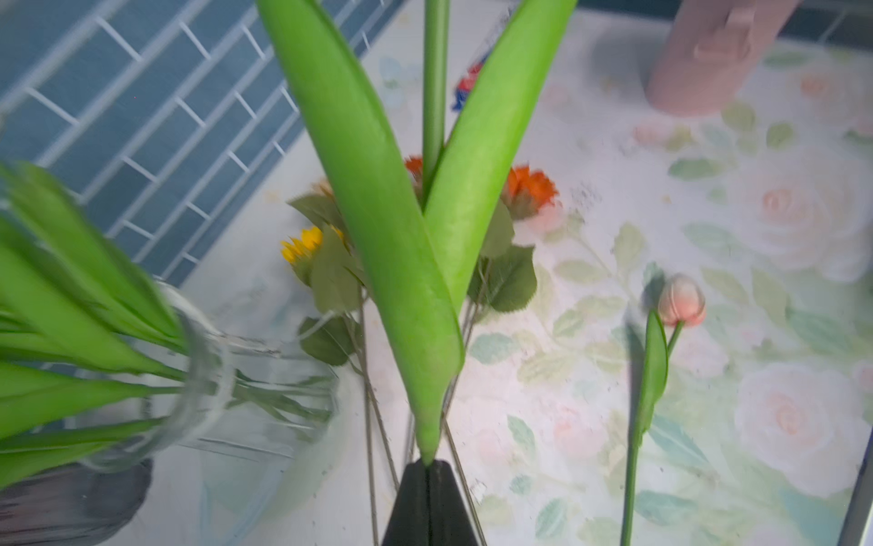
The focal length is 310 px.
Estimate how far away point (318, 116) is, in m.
0.063
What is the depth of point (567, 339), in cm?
30.5
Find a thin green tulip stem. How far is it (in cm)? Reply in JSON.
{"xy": [677, 331], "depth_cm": 28.2}
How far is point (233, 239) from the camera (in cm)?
43.5
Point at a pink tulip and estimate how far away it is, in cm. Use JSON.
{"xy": [683, 302], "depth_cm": 27.0}
